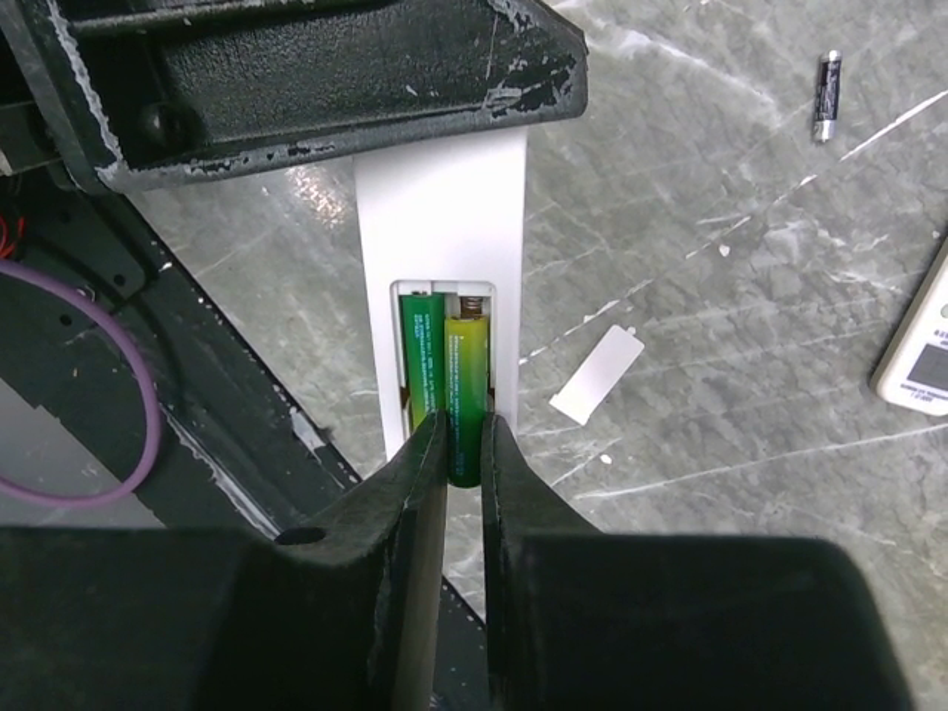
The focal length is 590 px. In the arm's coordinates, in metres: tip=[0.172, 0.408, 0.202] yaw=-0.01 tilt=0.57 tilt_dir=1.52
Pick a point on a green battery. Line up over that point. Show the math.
Green battery: pixel (422, 310)
Where the gripper would land: (464, 424)
Offset right in the picture ~ -0.009 m
Offset up in the picture ~ 0.031 m
Picture right, in the arm's axes = (cos(yaw), sin(yaw)) = (cos(-0.01), sin(-0.01)) = (1.000, -0.010)
Picture up, in the arm's axes = (-sin(yaw), cos(yaw)) = (0.010, 1.000)
Move = offset right * picture right + offset up * picture up = -0.009 * (1.000, -0.010) + 0.031 * (0.010, 1.000) = (-0.009, 0.031) m
New position = tip + move = (0.172, 0.408) + (-0.009, 0.031) = (0.163, 0.439) m
Length of the move = sqrt((-0.009)**2 + 0.031**2) = 0.032 m
Lined up before the move (within 0.02 m)? 0.032 >= 0.02, so no
